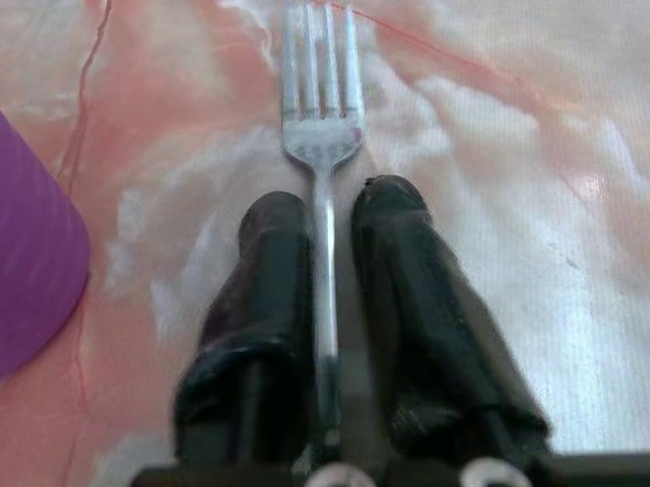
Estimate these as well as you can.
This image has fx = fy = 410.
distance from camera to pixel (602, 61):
5 inches
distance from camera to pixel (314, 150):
5 inches
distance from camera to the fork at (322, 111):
5 inches
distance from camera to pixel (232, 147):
5 inches
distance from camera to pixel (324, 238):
4 inches
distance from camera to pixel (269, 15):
6 inches
